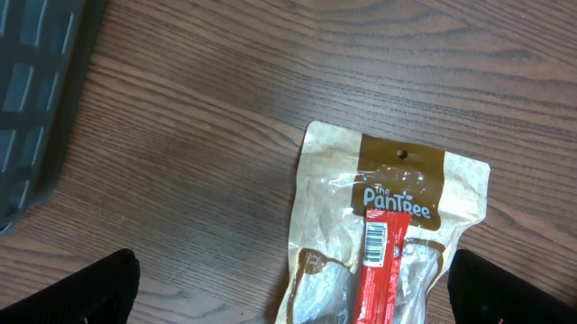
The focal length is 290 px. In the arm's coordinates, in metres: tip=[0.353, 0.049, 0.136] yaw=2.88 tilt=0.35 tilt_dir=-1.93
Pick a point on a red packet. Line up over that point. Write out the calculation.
Red packet: at (385, 223)
Spot straight below the gripper: (282, 184)
Offset right in the image ≈ 0.075 m
Offset up in the image ≈ -0.022 m
Image right, in the arm's axes = (cos(yaw), sin(yaw)) = (cos(2.88), sin(2.88)) = (-0.966, 0.259)
Image up, in the arm's axes = (-sin(yaw), cos(yaw)) = (-0.259, -0.966)
Move = offset right * image right + offset up * image up = 0.075 * (-0.966, 0.259) + (-0.022) * (-0.259, -0.966) = (-0.067, 0.041) m
New position = tip + move = (0.353, 0.049) + (-0.067, 0.041) = (0.286, 0.090) m
Distance to move = sqrt((-0.067)^2 + 0.041^2) = 0.079 m
Already lined up (within 0.02 m)? 0.079 >= 0.02, so no
